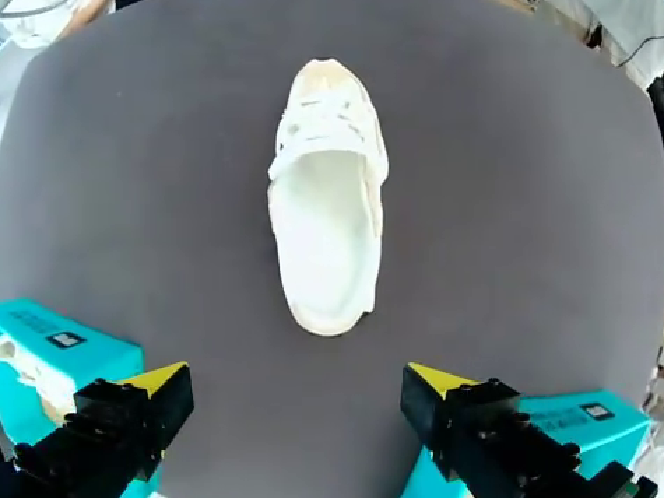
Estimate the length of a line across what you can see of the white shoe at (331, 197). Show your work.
True size ≈ 8.9 cm
Opposite edges: (268, 192), (381, 202)
Apparent size = √((381 - 268)² + (202 - 192)²) = 113 px
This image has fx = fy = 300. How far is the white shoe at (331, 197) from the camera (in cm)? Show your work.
Distance from the camera = focal length × true size / apparent size = 300 × 8.9 / 113 = 23.6 cm
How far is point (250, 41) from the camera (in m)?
0.338
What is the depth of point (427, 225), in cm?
31.2
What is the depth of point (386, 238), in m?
0.320
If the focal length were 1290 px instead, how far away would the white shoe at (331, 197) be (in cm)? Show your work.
Distance from the camera = focal length × true size / apparent size = 1290 × 8.9 / 113 = 101.6 cm
